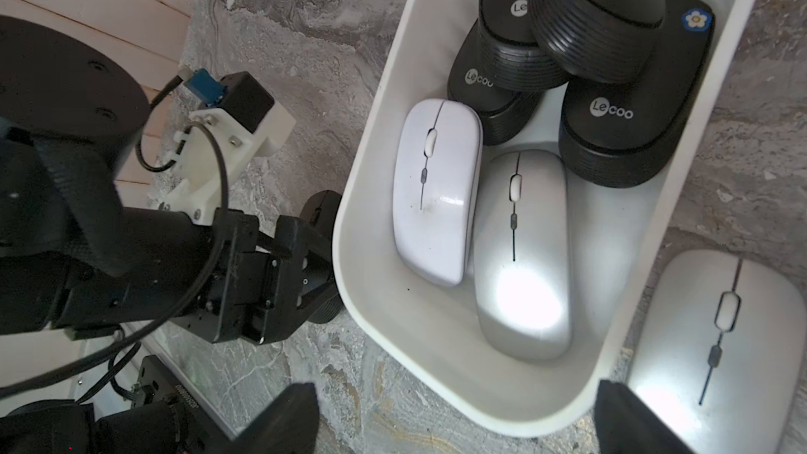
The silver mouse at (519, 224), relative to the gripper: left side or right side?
The silver mouse at (519, 224) is positioned to the gripper's right.
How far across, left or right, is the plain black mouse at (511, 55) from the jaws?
The lateral shift required before the jaws line up with the plain black mouse at (511, 55) is 2.5 cm right.
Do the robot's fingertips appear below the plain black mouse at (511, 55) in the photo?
Yes.
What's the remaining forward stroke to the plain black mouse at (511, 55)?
Along where the gripper points, the separation between its tips and the plain black mouse at (511, 55) is 13.6 cm.
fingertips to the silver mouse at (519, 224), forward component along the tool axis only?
In the pointing direction, the distance still to close between the jaws and the silver mouse at (519, 224) is 11.5 cm.
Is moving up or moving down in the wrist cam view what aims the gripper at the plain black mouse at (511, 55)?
As shown by the wrist cam, the gripper reaches the plain black mouse at (511, 55) in aim by moving up.
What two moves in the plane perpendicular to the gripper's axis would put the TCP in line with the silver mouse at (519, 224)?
The sideways and vertical offset from the gripper's axis to the silver mouse at (519, 224) is 3.2 cm right and 2.1 cm down.
